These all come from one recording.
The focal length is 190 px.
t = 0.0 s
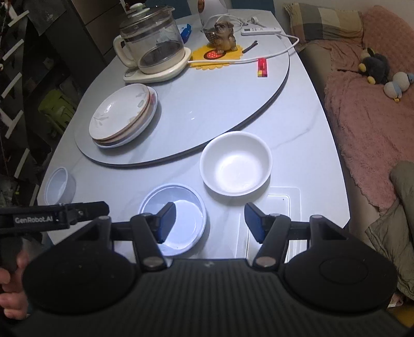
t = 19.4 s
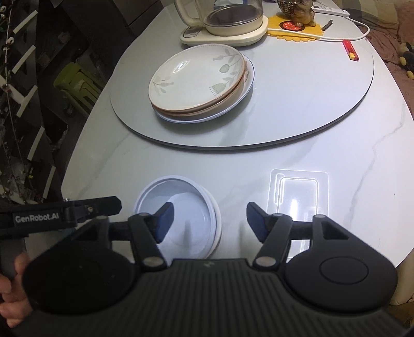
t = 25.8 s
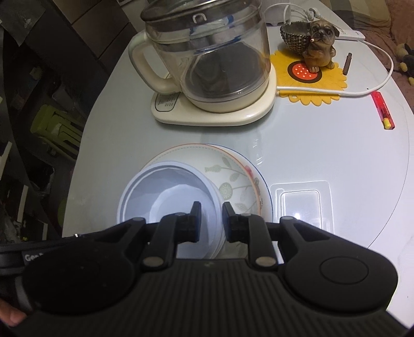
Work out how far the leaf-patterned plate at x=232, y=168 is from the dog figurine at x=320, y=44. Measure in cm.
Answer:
around 27.4 cm
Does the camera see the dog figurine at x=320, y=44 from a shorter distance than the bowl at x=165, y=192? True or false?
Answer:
false
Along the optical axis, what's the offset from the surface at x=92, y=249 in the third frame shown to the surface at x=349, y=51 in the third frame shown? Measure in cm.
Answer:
around 26.3 cm
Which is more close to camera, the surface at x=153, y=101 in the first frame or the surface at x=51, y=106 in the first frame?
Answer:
the surface at x=153, y=101 in the first frame
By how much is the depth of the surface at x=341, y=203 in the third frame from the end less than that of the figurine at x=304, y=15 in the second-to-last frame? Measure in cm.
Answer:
8.9 cm
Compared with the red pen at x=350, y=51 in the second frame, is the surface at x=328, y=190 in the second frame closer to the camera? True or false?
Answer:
true
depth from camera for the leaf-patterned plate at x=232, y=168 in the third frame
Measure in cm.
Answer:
around 23.5 cm
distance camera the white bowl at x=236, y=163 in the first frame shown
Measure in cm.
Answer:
around 35.9 cm
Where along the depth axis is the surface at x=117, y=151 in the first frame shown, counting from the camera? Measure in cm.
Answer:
around 42.1 cm
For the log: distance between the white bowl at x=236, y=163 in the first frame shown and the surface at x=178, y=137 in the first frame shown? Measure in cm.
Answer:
around 13.2 cm
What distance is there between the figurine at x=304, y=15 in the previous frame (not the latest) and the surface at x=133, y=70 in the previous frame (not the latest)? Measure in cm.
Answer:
around 51.4 cm
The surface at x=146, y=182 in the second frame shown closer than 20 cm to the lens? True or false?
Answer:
false
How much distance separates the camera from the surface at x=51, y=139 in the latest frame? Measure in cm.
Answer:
around 116.0 cm
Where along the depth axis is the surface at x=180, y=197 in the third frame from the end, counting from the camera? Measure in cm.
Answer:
around 34.4 cm
